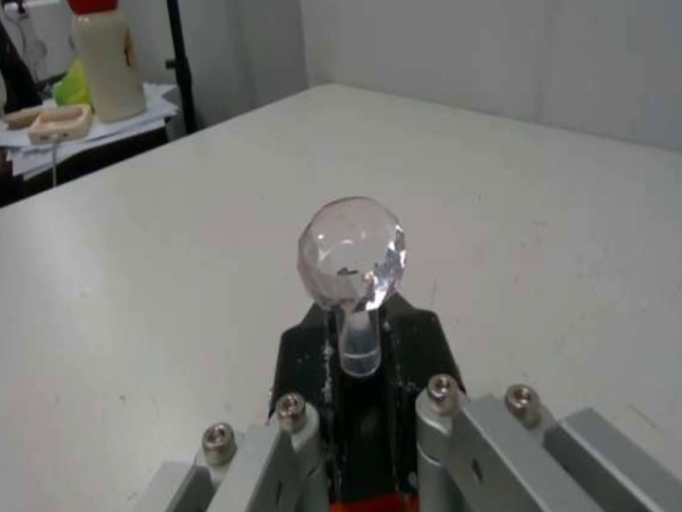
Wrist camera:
Which is the more faraway one, pixel <105, 230> or pixel <375, 10>?
It would be pixel <375, 10>.
I want to know how far pixel <589, 177> is from pixel <375, 10>. [mm]
~300 mm
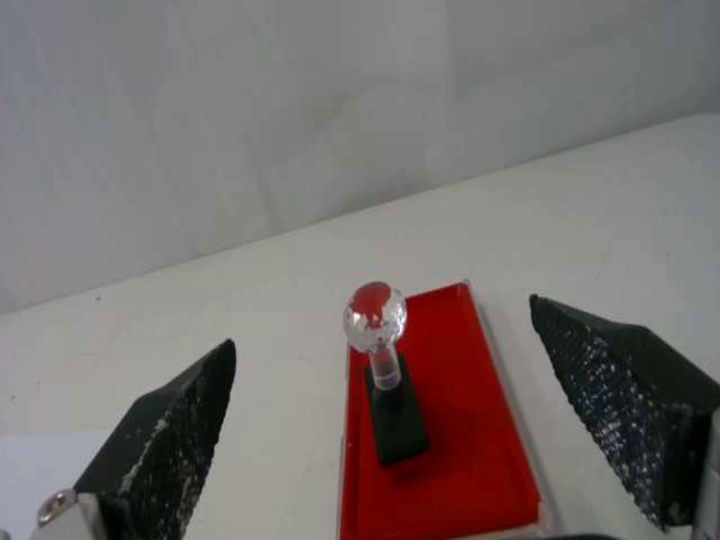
Which is the more faraway one, pixel <349, 111> or pixel <364, 477>?
It would be pixel <349, 111>.
I want to know how far pixel <349, 111> is from pixel <304, 272>. [mm]
~138 mm
